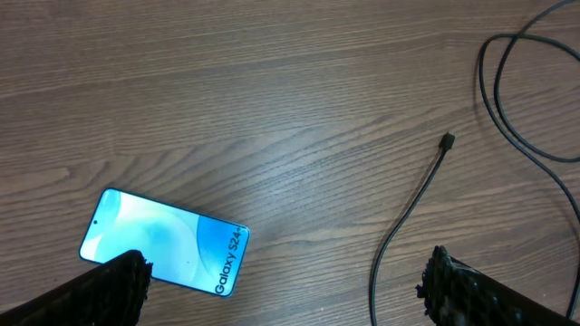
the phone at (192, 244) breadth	7.2 cm.
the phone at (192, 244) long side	15.7 cm.
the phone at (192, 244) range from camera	30.5 cm.
